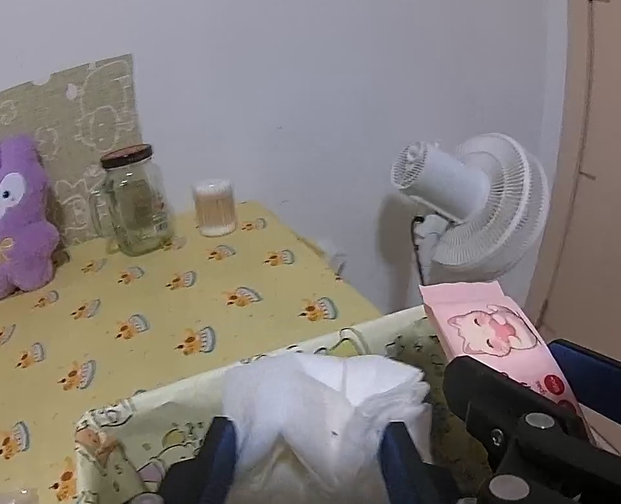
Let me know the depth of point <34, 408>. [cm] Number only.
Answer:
26.5
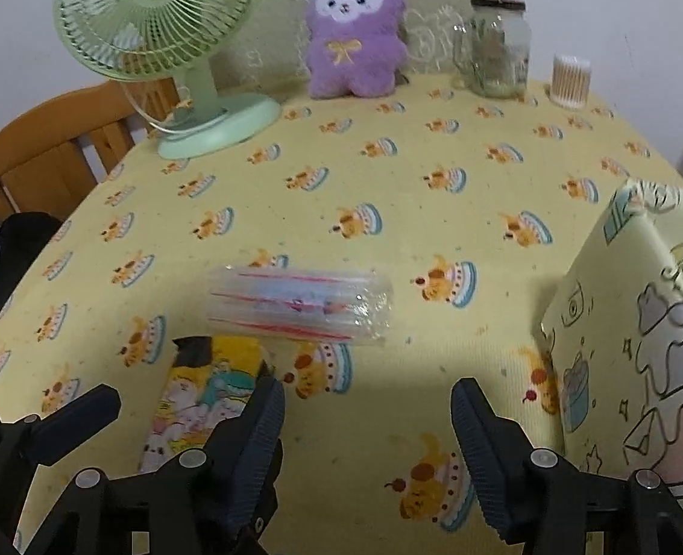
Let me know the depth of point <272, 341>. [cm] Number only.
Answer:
19.7
